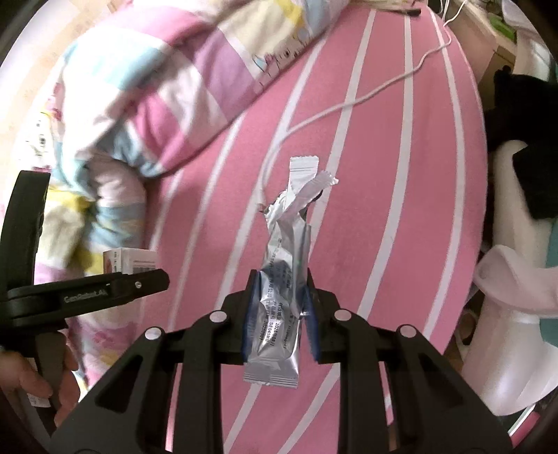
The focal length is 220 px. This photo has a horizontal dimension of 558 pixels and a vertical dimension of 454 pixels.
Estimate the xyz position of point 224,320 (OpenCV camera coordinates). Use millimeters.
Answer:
(-21, 37, 75)

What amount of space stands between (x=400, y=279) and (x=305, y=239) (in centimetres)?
11.1

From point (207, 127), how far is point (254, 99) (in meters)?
0.075

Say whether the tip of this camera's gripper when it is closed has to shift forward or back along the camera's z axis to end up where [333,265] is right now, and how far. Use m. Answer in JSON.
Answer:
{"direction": "forward", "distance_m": 0.054}

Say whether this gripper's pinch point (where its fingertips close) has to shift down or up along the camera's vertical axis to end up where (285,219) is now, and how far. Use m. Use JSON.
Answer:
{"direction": "up", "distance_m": 0.039}

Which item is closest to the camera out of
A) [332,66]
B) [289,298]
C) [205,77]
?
[289,298]

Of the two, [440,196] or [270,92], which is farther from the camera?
[270,92]

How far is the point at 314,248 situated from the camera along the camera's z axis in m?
0.193

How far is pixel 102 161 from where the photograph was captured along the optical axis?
17.9cm

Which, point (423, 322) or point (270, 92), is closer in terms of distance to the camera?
point (423, 322)

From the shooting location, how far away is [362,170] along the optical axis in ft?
0.627

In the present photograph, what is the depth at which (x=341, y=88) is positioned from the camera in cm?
21.6

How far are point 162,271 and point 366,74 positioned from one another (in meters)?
0.321

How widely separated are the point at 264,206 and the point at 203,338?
6.41 inches

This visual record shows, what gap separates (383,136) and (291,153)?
3.95 inches

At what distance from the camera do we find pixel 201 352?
0.186 ft

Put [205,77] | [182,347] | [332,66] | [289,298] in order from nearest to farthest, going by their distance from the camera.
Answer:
1. [182,347]
2. [289,298]
3. [205,77]
4. [332,66]

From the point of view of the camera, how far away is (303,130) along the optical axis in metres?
0.220

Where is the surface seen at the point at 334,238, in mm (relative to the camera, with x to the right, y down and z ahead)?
(49, 13, 188)

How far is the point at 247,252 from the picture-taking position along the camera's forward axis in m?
0.214

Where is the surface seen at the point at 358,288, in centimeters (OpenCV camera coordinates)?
(6.9, 5.6, 17.3)

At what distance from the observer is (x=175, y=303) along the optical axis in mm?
234

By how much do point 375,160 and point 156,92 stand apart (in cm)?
24.3

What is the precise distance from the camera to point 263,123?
24.0 centimetres

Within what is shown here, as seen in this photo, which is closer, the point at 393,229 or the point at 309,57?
the point at 393,229

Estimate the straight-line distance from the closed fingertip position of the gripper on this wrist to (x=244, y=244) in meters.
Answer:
0.096

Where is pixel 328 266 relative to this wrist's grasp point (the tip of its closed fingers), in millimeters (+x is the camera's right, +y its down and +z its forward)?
(42, 1, 56)
